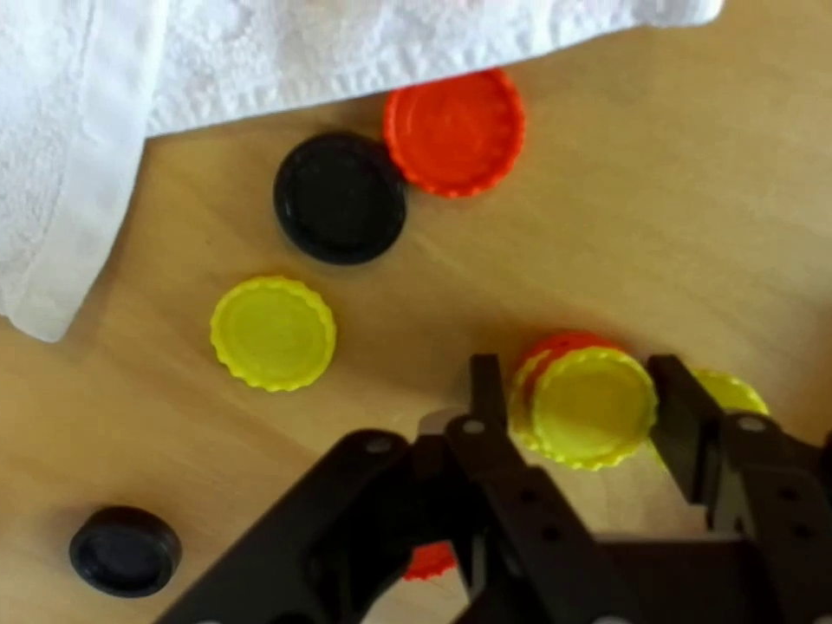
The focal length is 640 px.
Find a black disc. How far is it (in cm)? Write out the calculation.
Position in the image: (341, 197)
Opposite edges: (340, 131), (340, 265)
Apparent span = 265 - 131 = 134 px
True span: about 3.2 cm
Distance = focal length * true span / apparent span = 640 * 3.2 / 134 = 15.3 cm
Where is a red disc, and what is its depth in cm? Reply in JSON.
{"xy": [453, 132], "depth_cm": 14.4}
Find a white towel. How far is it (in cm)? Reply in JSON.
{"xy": [35, 156], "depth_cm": 14.2}
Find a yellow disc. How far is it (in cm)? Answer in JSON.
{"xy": [595, 408], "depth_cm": 15.6}
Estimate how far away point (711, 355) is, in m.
0.172
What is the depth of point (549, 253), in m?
0.161
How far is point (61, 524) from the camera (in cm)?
19.9
